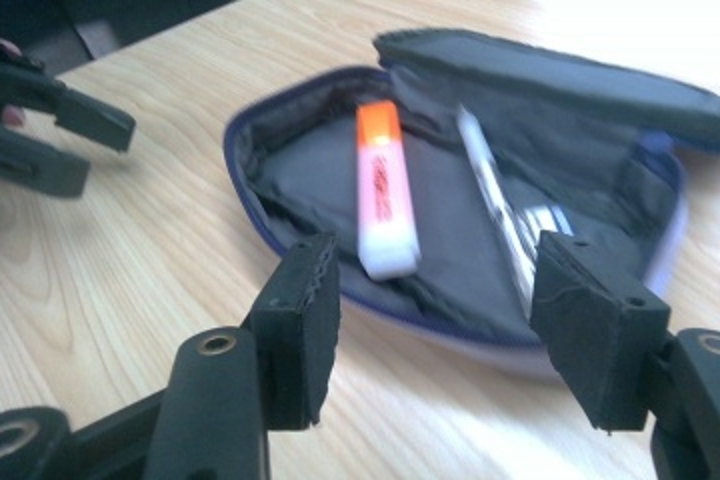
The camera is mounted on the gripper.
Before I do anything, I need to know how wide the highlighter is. approximately 2.4 cm
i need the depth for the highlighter approximately 20.5 cm
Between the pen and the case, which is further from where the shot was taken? the case
